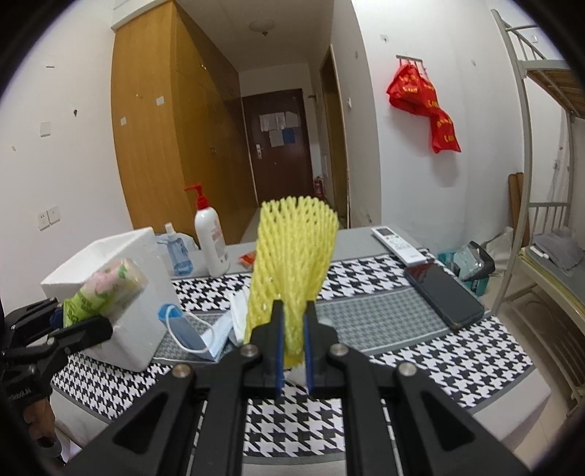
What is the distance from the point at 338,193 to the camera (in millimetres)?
2794

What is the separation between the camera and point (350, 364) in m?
0.069

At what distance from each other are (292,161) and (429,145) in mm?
2808

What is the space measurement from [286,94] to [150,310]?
393.1 cm

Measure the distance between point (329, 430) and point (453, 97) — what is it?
1799mm

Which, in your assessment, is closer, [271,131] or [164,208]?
[164,208]

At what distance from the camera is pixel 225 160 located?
2280mm

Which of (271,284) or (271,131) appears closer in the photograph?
(271,284)

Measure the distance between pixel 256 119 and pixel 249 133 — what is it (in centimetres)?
27.5

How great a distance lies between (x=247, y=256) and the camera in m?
0.488

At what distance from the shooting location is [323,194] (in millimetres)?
3658

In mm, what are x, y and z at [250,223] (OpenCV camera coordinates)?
(-609, -364, 3167)

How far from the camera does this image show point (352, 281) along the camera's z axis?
1.272 feet

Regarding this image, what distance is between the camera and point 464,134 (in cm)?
107.4

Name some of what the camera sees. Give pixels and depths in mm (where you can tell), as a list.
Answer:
- bunk bed (548,220)
- yellow foam net sleeve (292,256)
- white pump bottle (210,238): 427 mm
- remote (398,245): 444 mm
- white foam box (141,317): 260 mm
- orange packet (248,258)

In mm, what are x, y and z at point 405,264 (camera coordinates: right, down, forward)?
(215, 30, 392)

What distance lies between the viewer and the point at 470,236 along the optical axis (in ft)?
4.601

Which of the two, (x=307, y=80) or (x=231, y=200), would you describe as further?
(x=307, y=80)
